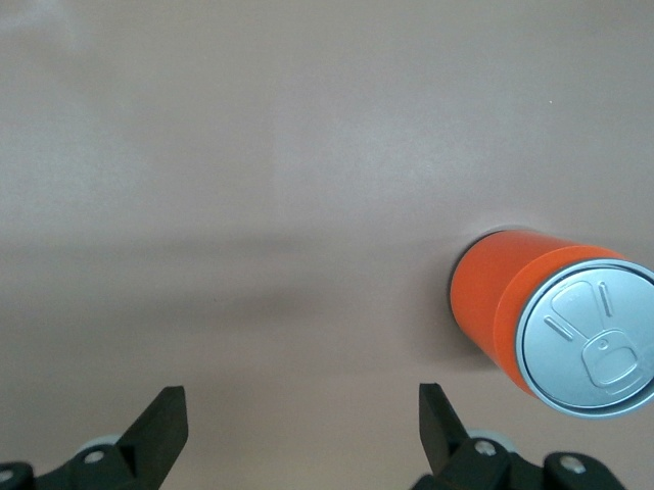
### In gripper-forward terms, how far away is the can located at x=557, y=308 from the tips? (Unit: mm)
It's 213 mm.

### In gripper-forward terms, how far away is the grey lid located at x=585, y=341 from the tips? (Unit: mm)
It's 212 mm.

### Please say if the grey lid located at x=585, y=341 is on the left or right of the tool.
Going by the photo, right.

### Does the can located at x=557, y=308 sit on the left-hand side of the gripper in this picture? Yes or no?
no

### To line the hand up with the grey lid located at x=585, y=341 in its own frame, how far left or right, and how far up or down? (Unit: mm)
Go 263 mm right and 59 mm down.

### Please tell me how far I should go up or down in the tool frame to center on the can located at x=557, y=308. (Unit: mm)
It's 26 mm down in the gripper's frame.

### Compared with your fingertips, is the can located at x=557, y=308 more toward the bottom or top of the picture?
The can located at x=557, y=308 is nearer the top of the picture than the fingertips.

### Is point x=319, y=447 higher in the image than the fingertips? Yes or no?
No.

